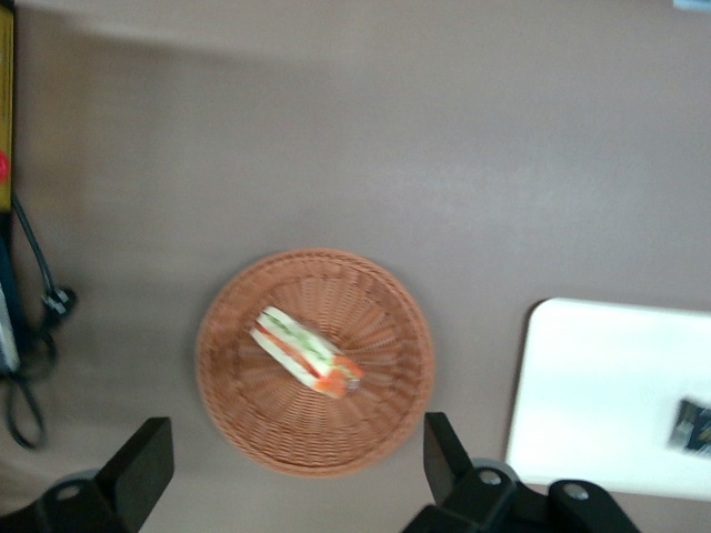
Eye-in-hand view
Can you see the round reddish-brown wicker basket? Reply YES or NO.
YES.

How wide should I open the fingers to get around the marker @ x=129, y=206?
I'd need a view that shows the marker, and this one doesn't.

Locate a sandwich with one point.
x=307, y=353

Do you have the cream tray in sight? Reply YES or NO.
YES.

